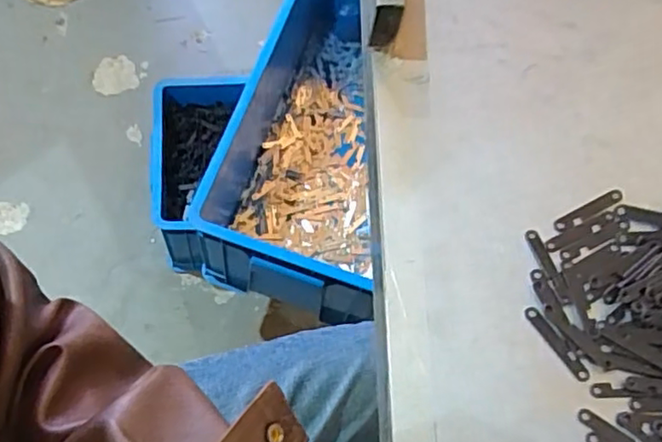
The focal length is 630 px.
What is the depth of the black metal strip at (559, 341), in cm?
37.4
